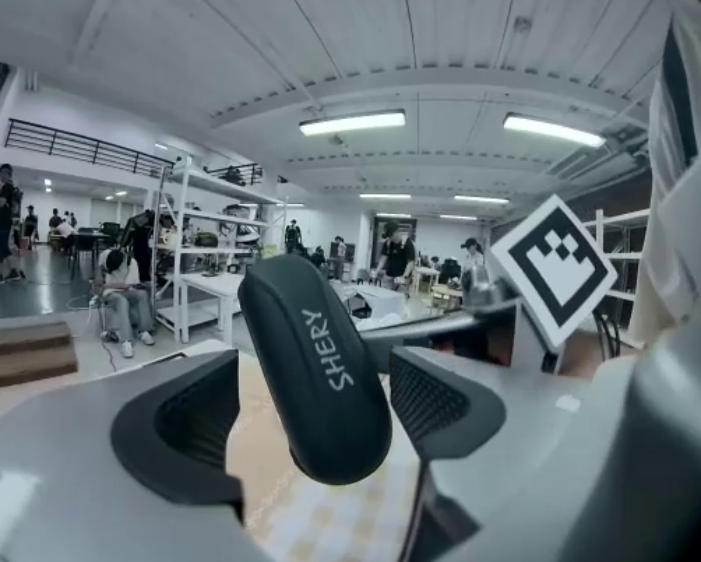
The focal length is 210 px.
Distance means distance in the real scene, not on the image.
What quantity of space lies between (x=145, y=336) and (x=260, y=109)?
2.855 m

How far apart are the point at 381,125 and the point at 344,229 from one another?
358.4 cm

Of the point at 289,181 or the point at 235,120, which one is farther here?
the point at 289,181

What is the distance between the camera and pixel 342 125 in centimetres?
185.3

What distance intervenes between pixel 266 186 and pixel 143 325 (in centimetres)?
309.3

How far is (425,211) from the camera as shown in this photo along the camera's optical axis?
548.3cm

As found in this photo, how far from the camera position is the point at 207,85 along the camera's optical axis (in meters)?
1.351

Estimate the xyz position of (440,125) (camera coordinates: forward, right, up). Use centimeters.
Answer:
(221.4, 124.3, 193.2)

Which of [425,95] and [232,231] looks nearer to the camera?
[425,95]

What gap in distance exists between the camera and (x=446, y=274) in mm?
5415

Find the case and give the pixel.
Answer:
(321, 371)

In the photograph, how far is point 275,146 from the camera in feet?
10.085

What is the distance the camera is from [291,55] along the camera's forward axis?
45.52 inches

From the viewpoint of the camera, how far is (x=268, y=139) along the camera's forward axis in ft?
9.177

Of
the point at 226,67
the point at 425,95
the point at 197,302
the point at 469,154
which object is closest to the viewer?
the point at 226,67

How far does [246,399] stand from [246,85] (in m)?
2.721

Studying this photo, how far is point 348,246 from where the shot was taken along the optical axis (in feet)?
17.631

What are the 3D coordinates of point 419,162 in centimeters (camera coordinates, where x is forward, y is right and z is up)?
(321.2, 123.9, 195.4)
